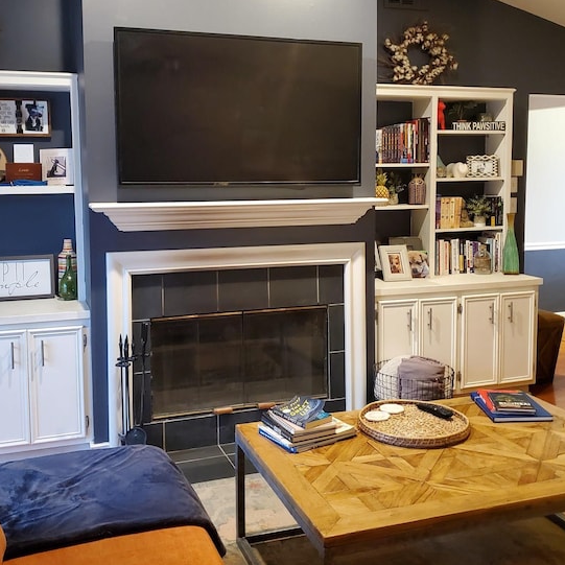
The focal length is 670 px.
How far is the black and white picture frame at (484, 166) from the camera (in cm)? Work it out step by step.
Edges: (466, 164), (499, 164)
Actual size ~ 23.2 cm
Size in the image = 499 - 466 = 33 px
Depth = focal length * actual size / size in the image = 670 * 23.2 / 33 = 471.0 cm
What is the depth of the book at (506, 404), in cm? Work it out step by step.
Edges: (470, 394), (553, 418)
Actual size ~ 35.5 cm
Size in the image = sqrt((553 - 470)**2 + (418 - 394)**2) = 86 px
Depth = focal length * actual size / size in the image = 670 * 35.5 / 86 = 276.6 cm
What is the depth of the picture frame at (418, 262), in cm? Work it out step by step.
Edges: (416, 250), (420, 278)
Actual size ~ 19.5 cm
Size in the image = sqrt((420 - 416)**2 + (278 - 250)**2) = 28 px
Depth = focal length * actual size / size in the image = 670 * 19.5 / 28 = 466.6 cm
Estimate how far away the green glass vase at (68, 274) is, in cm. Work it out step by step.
Edges: (68, 254), (68, 301)
Actual size ~ 26.9 cm
Size in the image = 301 - 254 = 47 px
Depth = focal length * actual size / size in the image = 670 * 26.9 / 47 = 383.5 cm
